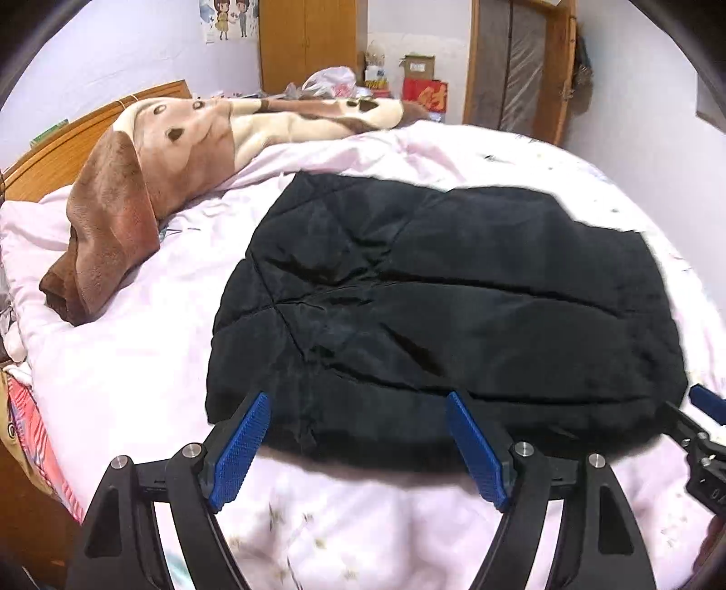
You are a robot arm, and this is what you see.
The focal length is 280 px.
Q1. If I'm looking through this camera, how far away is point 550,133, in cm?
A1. Relative to the camera, point 550,133 sits at a depth of 151.5 cm.

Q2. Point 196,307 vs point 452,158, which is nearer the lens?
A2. Of point 452,158 and point 196,307, the one nearer the lens is point 196,307.

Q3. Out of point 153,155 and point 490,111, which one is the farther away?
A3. Of point 153,155 and point 490,111, the more remote from the camera is point 490,111.

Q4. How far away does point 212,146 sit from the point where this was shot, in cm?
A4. The camera's distance to point 212,146 comes out to 45.1 cm.

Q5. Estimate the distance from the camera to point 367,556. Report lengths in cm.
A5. The distance between the lens and point 367,556 is 13.6 cm.

